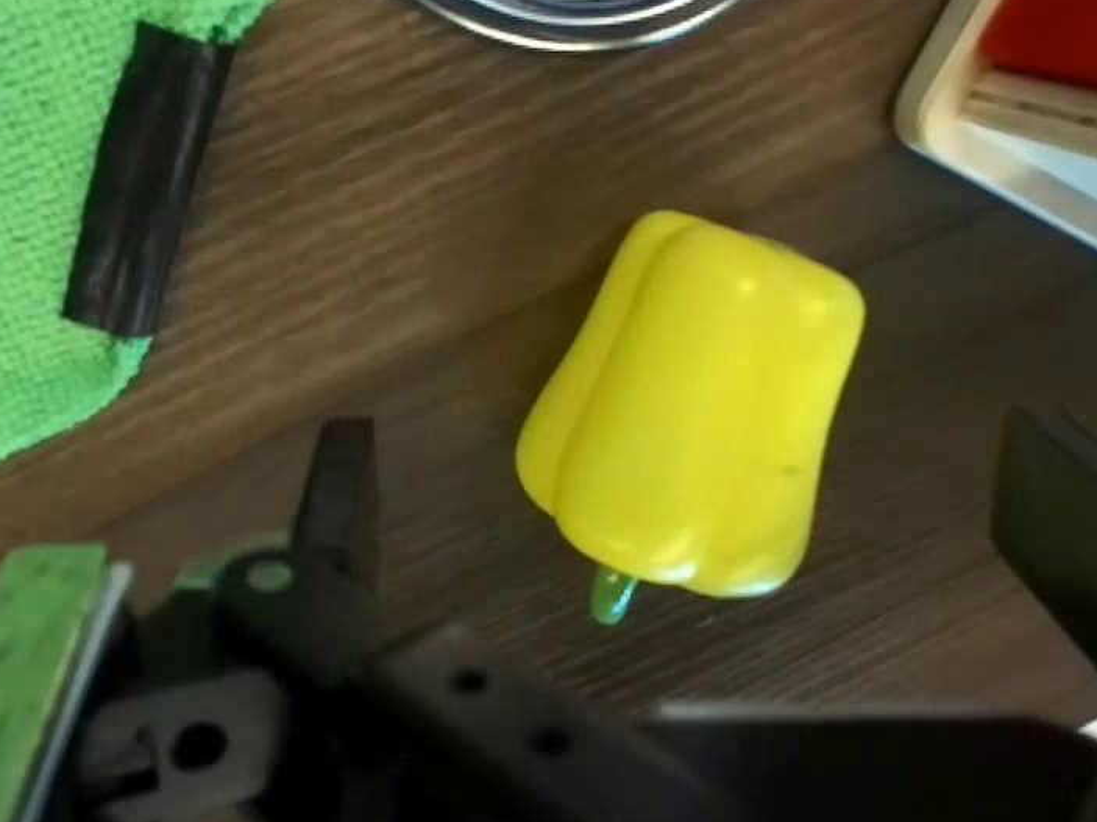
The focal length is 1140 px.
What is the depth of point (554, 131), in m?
0.195
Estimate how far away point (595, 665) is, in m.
0.241
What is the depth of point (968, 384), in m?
0.235
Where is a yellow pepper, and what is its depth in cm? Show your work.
Pixel: (668, 454)
Opposite edges: (637, 579), (736, 232)
Size in pixels = √((736 − 637)² + (579 − 232)²) = 361 px
Actual size ≈ 5.5 cm
Distance from the camera = focal length × actual size ÷ size in pixels = 1140 × 5.5 ÷ 361 = 17.4 cm
